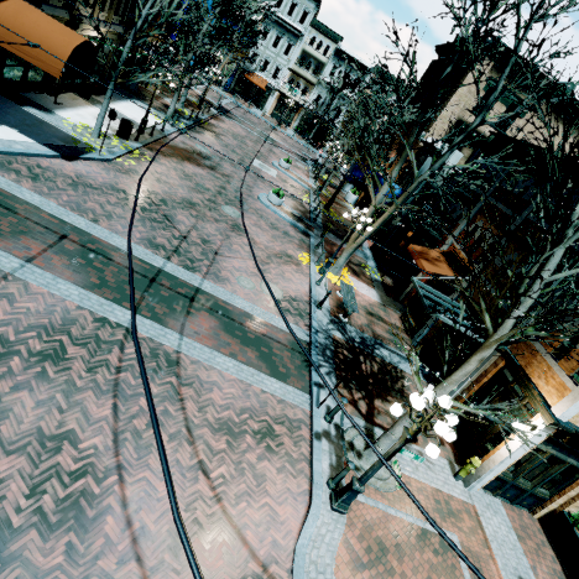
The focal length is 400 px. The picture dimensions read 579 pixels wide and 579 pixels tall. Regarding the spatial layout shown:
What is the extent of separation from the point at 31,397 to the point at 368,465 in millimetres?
7788

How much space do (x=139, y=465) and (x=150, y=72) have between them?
634 inches

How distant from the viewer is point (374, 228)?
17841 mm

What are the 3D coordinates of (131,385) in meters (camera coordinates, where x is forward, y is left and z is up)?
(8.59, 3.41, -2.07)

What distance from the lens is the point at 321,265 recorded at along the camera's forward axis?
64.0 feet

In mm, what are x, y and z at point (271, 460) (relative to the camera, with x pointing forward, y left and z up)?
(8974, 403, -3846)

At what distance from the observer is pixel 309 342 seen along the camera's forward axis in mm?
13701

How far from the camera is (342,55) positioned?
4783cm

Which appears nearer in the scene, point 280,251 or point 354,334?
point 354,334

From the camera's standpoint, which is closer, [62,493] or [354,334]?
[62,493]

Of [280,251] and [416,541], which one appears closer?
[416,541]

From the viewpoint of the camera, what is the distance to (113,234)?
12.6 m

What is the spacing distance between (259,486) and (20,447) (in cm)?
444

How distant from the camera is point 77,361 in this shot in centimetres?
834

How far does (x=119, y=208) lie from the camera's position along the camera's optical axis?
14.1 m

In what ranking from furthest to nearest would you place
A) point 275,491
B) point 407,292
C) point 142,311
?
point 407,292
point 142,311
point 275,491

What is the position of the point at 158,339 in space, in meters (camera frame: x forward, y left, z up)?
(10.07, 3.31, -1.27)

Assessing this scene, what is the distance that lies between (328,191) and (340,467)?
2761cm

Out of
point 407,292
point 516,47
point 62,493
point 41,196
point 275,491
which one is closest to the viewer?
point 62,493

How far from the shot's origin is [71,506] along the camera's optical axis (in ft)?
20.7

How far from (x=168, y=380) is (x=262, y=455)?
275 cm

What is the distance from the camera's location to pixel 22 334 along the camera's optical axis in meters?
8.17

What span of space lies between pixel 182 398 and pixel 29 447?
3054mm
